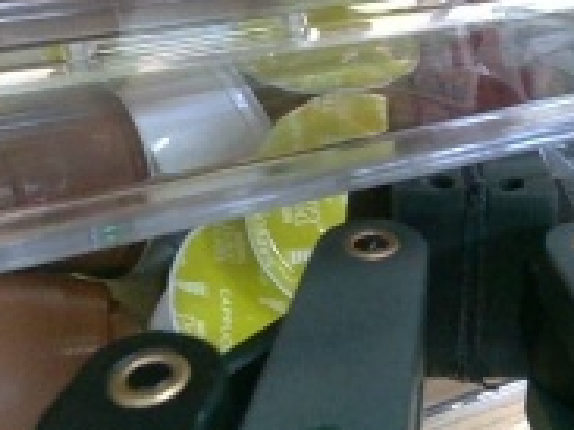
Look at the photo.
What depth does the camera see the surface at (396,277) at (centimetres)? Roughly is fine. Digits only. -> 7
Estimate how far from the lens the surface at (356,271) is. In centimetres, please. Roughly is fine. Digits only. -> 7
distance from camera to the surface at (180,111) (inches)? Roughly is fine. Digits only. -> 7
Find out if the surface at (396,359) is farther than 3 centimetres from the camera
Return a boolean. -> true
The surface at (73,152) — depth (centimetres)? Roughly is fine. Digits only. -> 17
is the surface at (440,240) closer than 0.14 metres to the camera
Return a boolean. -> true
